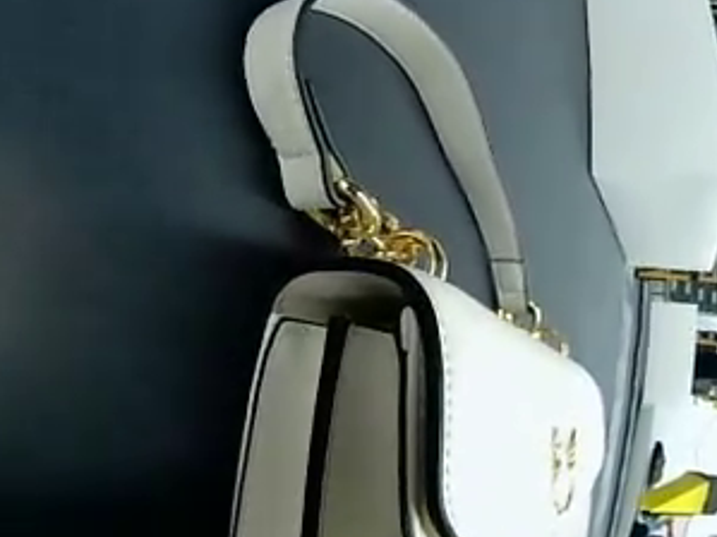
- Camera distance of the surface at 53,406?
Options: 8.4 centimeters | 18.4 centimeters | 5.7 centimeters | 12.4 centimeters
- 8.4 centimeters
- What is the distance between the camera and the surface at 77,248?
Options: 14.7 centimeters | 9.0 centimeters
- 9.0 centimeters
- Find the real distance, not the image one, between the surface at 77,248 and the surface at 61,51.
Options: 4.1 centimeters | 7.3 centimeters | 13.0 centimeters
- 4.1 centimeters
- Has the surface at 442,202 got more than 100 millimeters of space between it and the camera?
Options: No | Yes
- Yes
